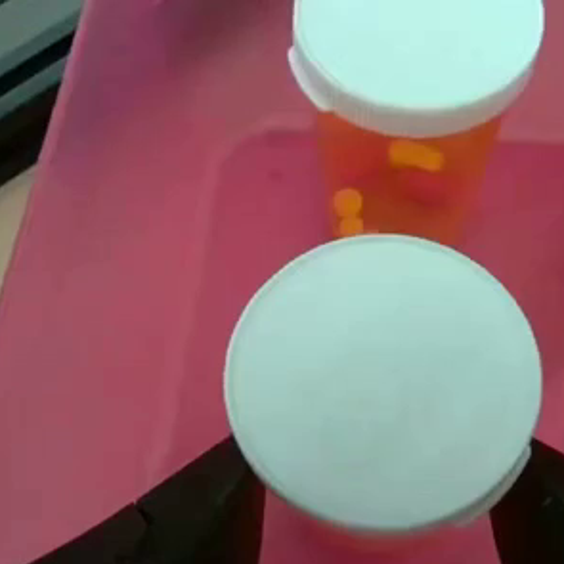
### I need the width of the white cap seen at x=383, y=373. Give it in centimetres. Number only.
3.9

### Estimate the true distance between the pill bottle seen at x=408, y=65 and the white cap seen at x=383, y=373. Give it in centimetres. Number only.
5.9

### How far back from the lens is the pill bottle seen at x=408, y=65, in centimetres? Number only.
10.6

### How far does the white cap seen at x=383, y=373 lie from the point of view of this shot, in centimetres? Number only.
7.7

